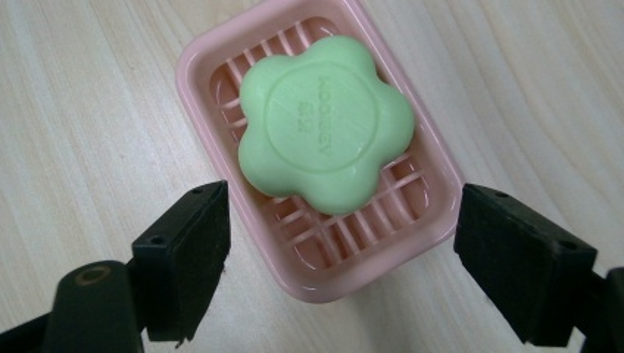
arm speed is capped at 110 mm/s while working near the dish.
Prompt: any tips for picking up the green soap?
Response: grip it gently by its sides, since soap can be slippery and dents easily.

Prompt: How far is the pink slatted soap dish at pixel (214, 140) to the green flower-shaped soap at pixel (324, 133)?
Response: approximately 4.8 centimeters

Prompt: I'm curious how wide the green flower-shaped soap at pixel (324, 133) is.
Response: approximately 5.7 centimeters

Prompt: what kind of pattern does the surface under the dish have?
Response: pale streaky wood grain

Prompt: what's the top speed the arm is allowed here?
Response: 110 mm/s

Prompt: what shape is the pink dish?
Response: it's a rectangle with rounded corners.

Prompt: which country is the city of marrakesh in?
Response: marrakesh is in morocco.

